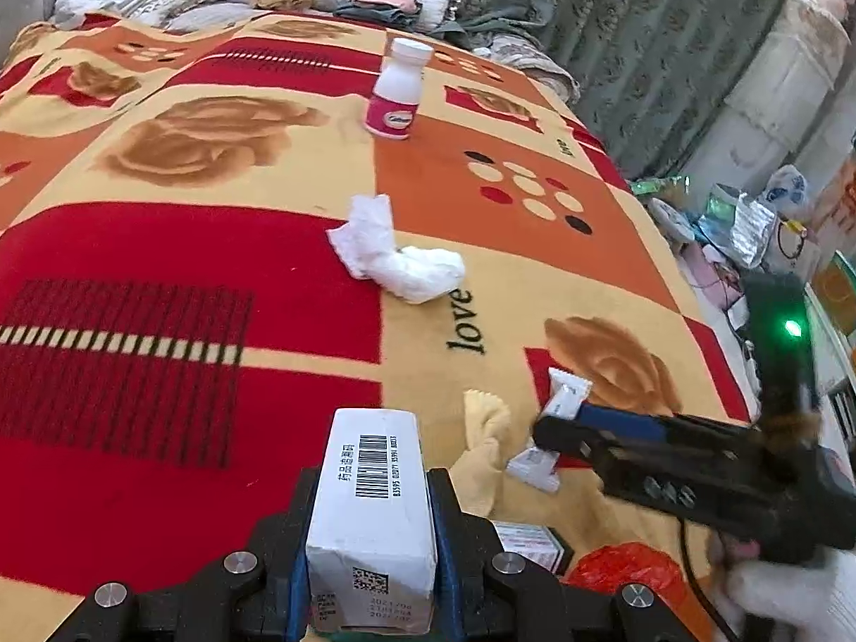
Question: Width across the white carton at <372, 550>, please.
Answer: Just about 2.7 centimetres.

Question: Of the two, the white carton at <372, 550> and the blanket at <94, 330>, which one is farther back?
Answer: The blanket is deeper.

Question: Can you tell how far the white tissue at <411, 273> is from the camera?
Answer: It's 25.6 centimetres away.

